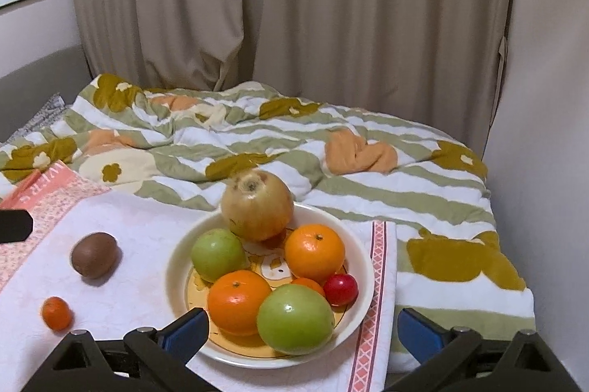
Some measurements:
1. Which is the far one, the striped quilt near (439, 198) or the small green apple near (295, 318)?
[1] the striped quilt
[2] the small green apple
[1] the striped quilt
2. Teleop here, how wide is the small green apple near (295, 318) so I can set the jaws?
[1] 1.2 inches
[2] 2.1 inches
[2] 2.1 inches
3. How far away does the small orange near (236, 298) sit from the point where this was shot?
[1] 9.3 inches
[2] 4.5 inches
[1] 9.3 inches
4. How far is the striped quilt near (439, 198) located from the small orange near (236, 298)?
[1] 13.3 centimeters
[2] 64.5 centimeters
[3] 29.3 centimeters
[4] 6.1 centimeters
[2] 64.5 centimeters
